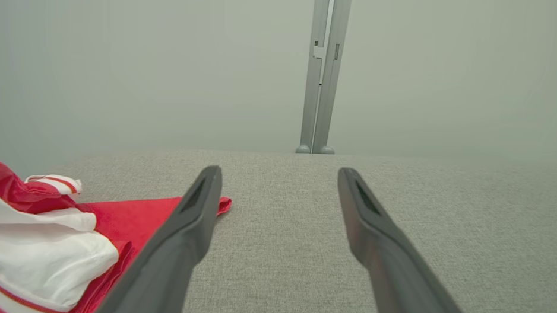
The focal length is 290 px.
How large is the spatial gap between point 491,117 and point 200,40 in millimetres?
762

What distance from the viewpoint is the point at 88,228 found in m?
0.22

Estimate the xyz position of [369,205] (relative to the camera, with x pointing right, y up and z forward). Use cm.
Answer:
(2.8, -1.5, 8.9)

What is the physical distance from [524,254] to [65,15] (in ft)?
2.88

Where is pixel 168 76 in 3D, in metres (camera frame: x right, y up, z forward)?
(-0.262, 0.191, 0.684)

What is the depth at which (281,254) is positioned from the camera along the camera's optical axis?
266 millimetres

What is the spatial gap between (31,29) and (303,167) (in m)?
0.69

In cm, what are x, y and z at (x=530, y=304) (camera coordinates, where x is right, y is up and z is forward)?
(20.9, -12.3, 23.5)

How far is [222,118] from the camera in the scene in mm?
742

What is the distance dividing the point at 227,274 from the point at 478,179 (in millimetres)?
384

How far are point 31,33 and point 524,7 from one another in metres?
1.11

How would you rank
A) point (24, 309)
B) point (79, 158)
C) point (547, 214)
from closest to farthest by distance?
point (24, 309) → point (547, 214) → point (79, 158)

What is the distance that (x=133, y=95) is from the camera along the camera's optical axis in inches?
27.52

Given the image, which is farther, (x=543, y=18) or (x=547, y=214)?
(x=543, y=18)

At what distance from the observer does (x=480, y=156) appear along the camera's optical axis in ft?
2.70

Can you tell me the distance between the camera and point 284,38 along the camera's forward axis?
0.66 m

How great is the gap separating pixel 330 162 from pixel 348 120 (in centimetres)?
34.3

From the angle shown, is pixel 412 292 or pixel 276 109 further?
pixel 276 109

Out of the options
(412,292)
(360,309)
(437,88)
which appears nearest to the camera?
(412,292)

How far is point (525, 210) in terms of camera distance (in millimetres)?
355

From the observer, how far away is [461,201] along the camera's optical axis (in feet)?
1.18

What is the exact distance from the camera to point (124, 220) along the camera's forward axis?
0.930 ft

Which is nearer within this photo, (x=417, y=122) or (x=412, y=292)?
(x=412, y=292)
